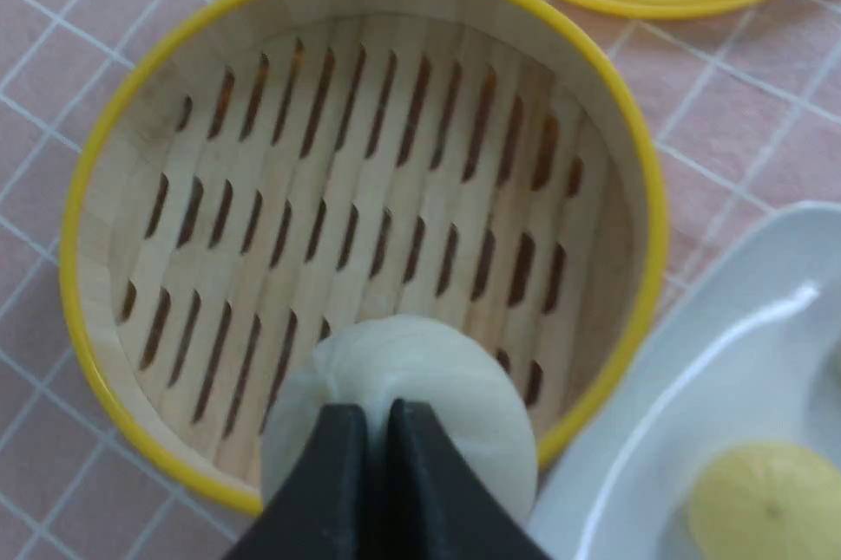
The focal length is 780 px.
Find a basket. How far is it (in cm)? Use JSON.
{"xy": [369, 155], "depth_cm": 32.9}
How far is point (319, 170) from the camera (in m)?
0.330
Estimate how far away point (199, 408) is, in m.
0.315
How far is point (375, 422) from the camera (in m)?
0.109
